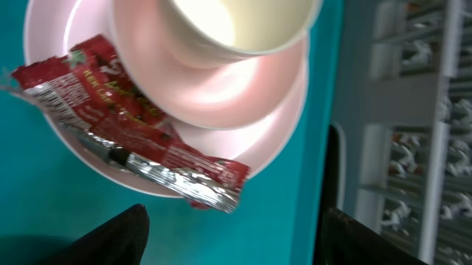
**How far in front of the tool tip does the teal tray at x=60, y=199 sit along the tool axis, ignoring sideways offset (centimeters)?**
4.9cm.

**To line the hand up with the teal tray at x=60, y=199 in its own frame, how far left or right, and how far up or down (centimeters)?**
Left: 11.5cm, then down: 3.5cm.

